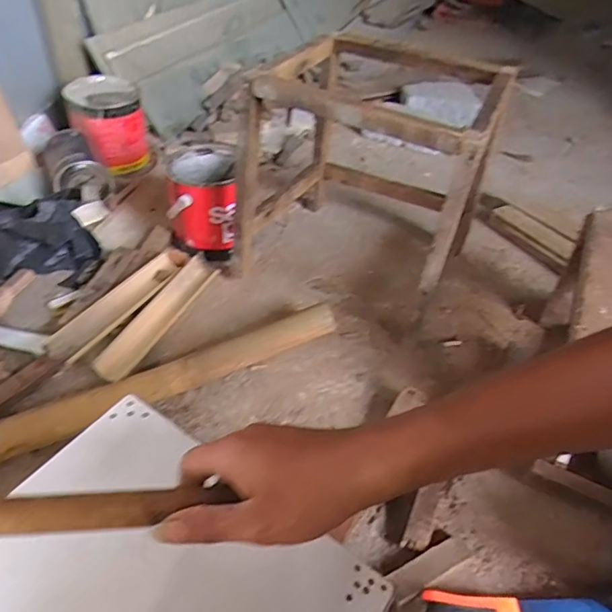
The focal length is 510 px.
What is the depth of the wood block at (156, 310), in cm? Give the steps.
Edges: (209, 263), (101, 377)
True span ≈ 24.9 cm
Apparent span = √((209 − 101)² + (377 − 263)²) = 157 px
Distance = focal length × true span / apparent span = 510 × 24.9 / 157 = 80.9 cm
